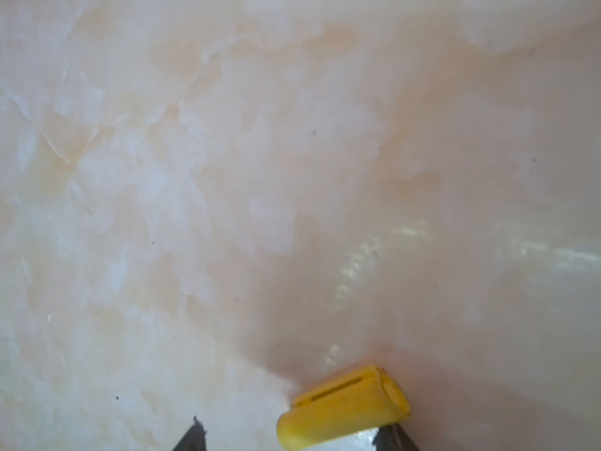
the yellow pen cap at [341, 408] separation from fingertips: 17 mm.
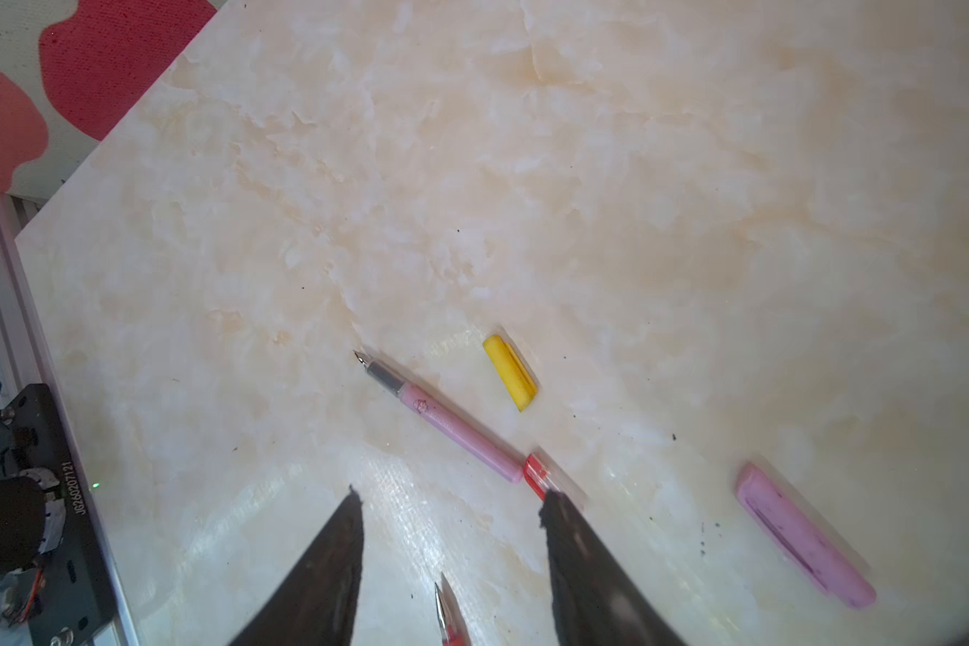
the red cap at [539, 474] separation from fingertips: 121 mm.
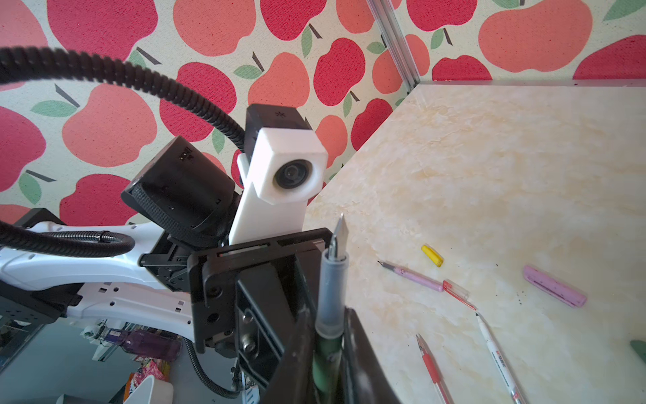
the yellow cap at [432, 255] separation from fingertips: 340 mm.
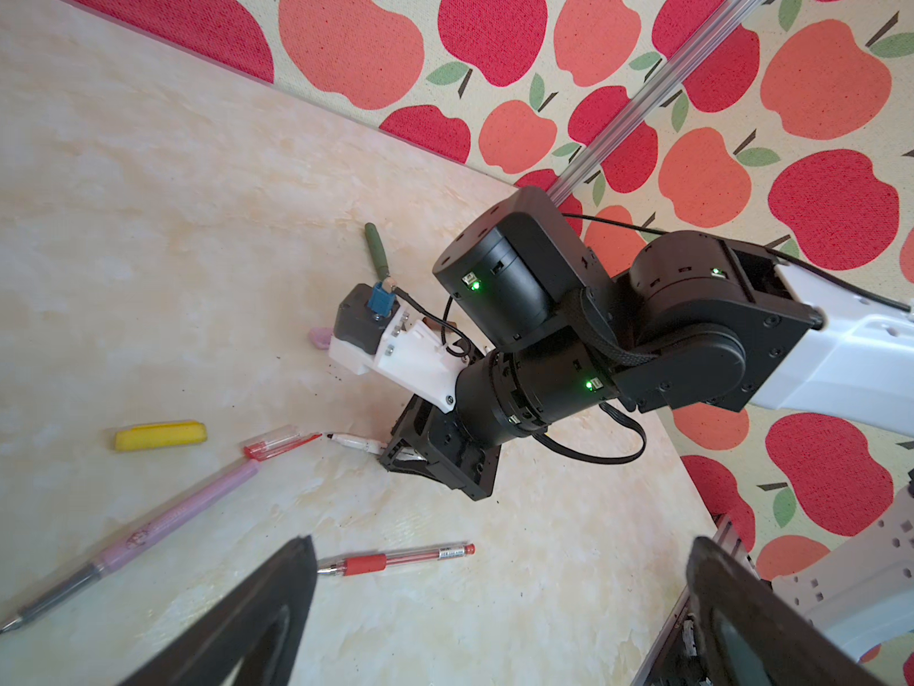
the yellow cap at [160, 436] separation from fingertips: 246 mm.
